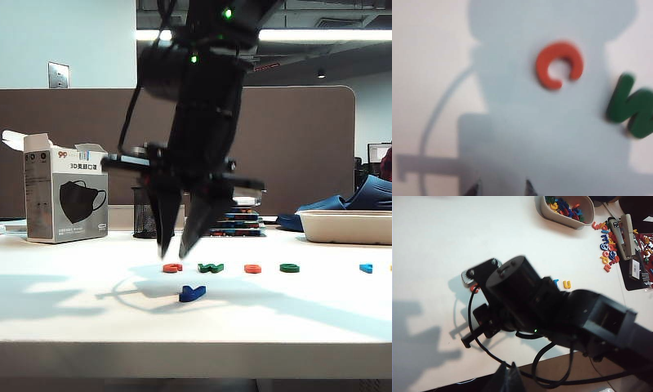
[request] Give me the range from the camera to point [447, 57].
[reply] Relative to the camera, point [447, 57] sits at a depth of 12.2 centimeters.
[request] Find which of the orange-red letter located at [559, 64] and point [428, 172] lies farther from the camera.
[reply] When the orange-red letter located at [559, 64] and point [428, 172] are compared by camera distance, the farther is point [428, 172].
[request] Is point [587, 45] nearer to the point the photo was taken from than point [395, 111]? (yes/no)
[reply] Yes.
[request] how far between the orange-red letter located at [559, 64] and point [447, 57]
[reply] The direct distance between the orange-red letter located at [559, 64] and point [447, 57] works out to 6.0 centimeters.
